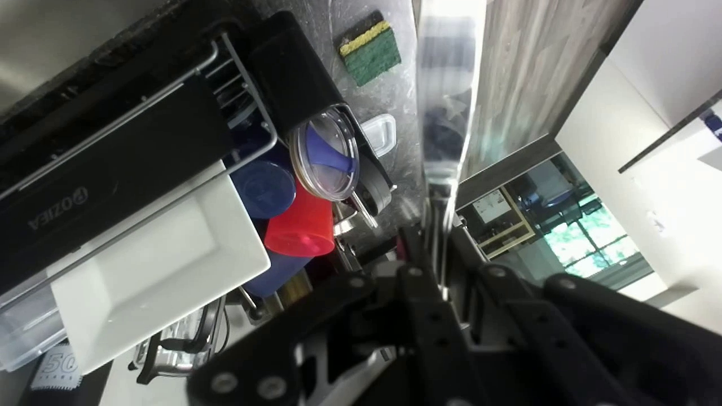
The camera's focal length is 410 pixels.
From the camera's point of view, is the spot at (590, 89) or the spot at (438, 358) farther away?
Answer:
The spot at (590, 89).
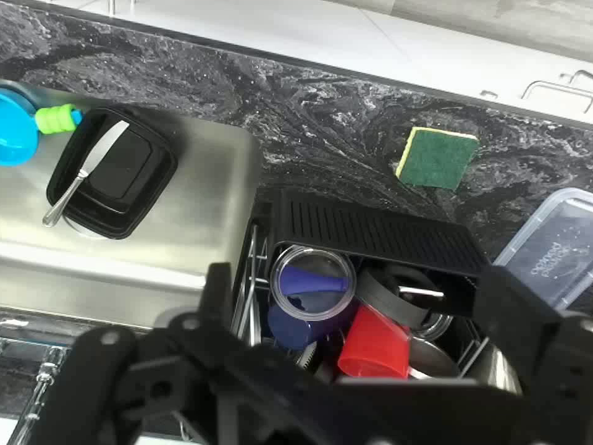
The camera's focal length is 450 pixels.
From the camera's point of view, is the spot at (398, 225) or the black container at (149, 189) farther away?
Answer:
The black container at (149, 189).
